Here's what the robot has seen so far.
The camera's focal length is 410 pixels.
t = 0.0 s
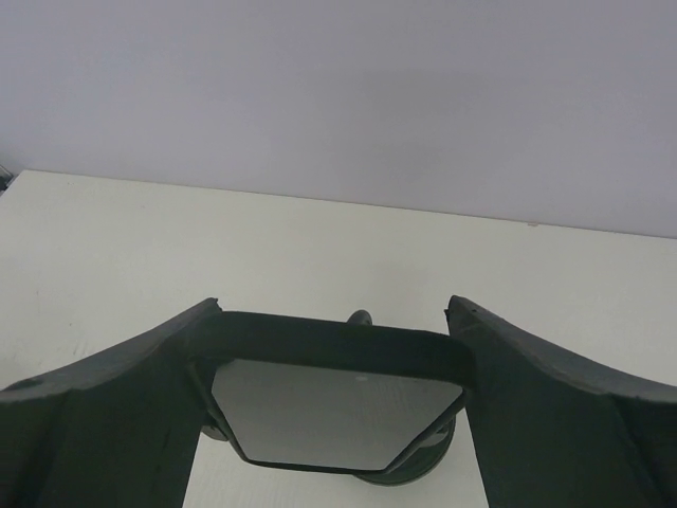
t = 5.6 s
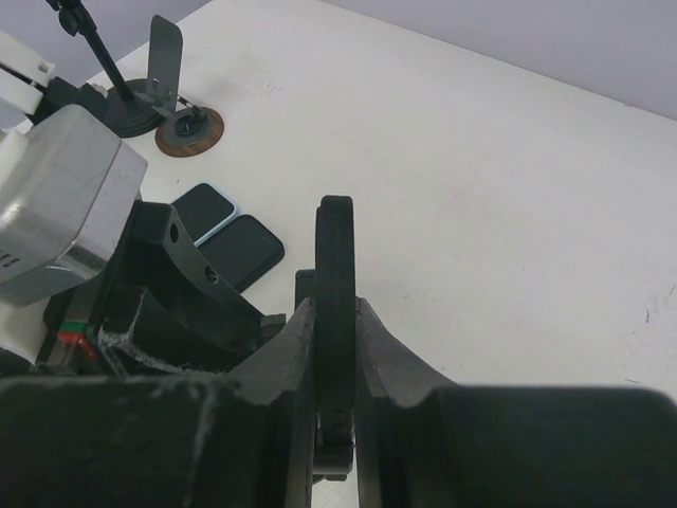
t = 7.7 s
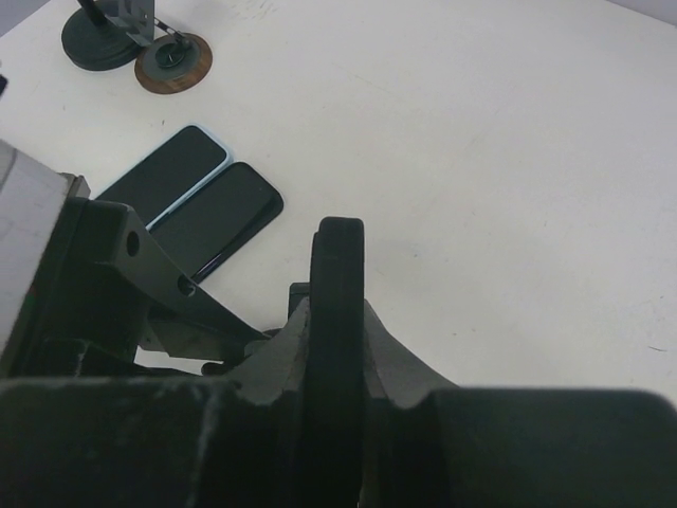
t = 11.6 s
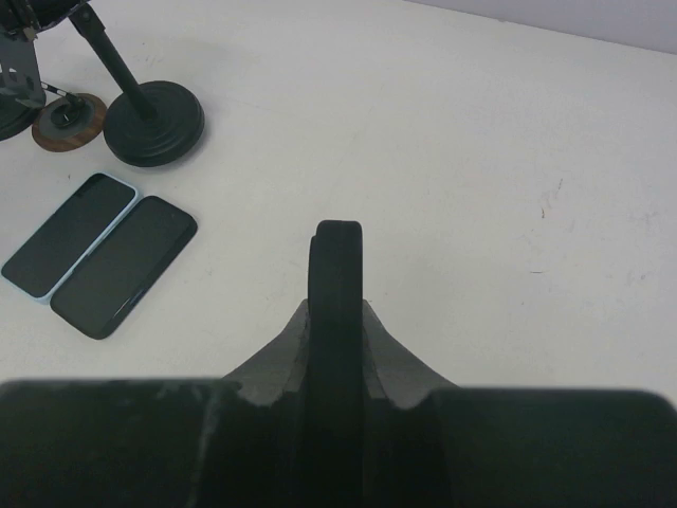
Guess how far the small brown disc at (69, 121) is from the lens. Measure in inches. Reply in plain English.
Its depth is about 19.7 inches.
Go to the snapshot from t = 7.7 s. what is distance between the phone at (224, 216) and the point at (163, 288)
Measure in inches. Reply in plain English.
Best guess: 10.5 inches.
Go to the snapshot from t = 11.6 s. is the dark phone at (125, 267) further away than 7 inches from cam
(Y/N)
Y
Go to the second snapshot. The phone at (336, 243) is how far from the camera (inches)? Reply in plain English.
About 5.1 inches.
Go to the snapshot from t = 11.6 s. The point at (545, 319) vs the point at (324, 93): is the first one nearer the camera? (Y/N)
Y
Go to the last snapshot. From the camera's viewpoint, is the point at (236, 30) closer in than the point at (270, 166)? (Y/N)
N
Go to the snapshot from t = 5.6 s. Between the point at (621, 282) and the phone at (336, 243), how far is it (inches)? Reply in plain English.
About 15.3 inches.
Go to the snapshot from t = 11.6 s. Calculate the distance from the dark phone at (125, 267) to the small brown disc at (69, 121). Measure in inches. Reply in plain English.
Roughly 9.1 inches.
